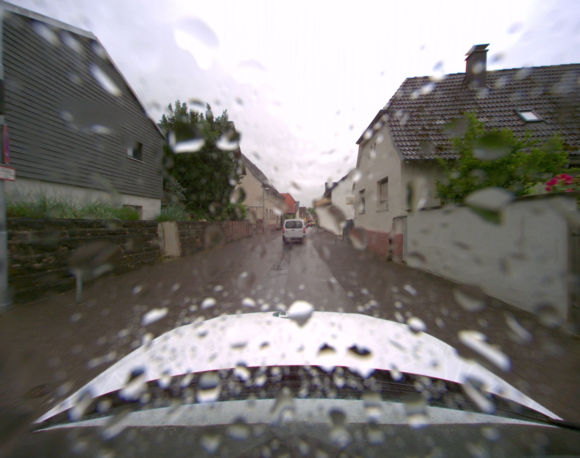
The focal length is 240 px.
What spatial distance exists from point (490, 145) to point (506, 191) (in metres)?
1.26

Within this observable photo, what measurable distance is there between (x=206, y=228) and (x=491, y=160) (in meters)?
11.4

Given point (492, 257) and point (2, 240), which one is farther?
point (492, 257)

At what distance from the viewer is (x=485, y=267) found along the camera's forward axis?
464cm

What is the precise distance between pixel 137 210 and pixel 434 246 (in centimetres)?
900

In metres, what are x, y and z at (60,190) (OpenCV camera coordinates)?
(-5.96, -1.00, 6.05)

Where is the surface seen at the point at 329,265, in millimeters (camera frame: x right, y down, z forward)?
(1373, 1233, 8271)

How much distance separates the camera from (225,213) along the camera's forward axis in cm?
1670

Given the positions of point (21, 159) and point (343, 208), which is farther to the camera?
point (343, 208)

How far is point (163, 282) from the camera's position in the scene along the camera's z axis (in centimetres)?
576

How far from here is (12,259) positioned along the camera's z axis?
3664 mm

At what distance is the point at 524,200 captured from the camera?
12.5ft

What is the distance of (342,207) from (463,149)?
20829 mm

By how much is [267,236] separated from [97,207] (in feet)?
63.8

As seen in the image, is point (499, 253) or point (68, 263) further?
point (68, 263)

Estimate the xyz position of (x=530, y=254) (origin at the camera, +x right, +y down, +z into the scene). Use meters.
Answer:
(3.76, 0.39, 3.73)

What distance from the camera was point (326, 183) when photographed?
48.2m

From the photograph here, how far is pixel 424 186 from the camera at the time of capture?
817 cm

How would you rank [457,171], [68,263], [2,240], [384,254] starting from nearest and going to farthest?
[2,240]
[68,263]
[457,171]
[384,254]

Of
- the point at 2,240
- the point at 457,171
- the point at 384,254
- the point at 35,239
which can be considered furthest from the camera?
the point at 384,254

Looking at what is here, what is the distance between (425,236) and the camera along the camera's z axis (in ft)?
22.3

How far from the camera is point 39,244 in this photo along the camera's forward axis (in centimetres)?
421

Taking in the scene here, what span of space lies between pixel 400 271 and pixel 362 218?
7080 millimetres
